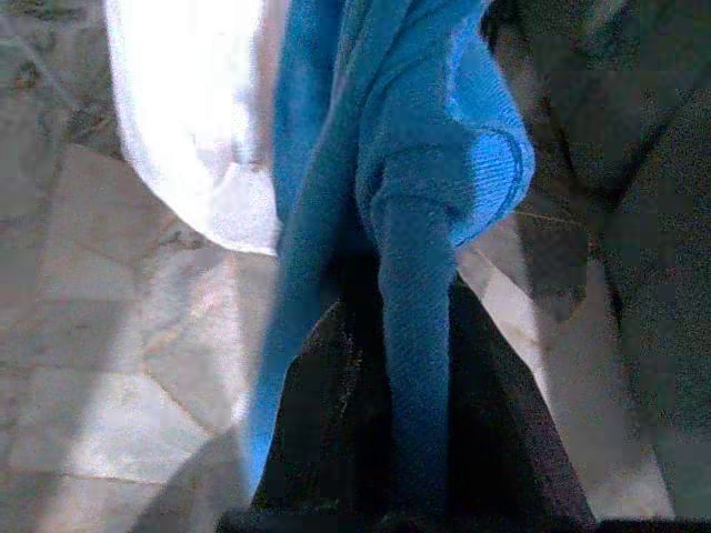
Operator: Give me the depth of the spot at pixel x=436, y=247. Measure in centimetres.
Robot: About 6.5 centimetres from the camera.
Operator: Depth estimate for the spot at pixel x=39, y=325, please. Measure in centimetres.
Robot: Depth: 75.9 centimetres.
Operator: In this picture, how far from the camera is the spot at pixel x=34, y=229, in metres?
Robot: Around 0.853 metres.
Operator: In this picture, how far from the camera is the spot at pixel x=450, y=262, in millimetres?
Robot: Looks like 66 millimetres.
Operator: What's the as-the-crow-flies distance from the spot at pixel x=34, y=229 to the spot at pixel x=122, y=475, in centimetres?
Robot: About 50.6 centimetres apart.
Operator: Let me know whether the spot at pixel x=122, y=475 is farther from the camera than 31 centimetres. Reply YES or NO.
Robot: YES
